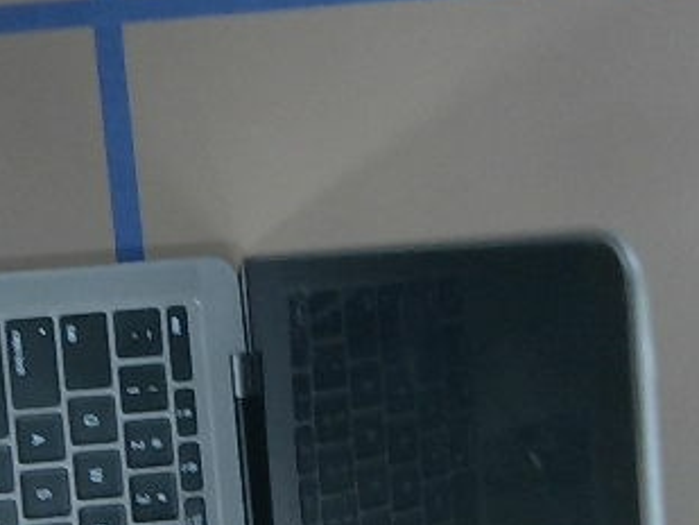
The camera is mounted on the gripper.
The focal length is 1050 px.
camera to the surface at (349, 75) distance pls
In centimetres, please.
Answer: 37.3 cm
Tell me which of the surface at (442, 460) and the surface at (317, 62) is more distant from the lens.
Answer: The surface at (317, 62)
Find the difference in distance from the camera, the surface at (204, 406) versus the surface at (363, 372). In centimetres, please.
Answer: 8.6 cm
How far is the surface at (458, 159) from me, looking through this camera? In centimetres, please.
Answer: 37.4 cm
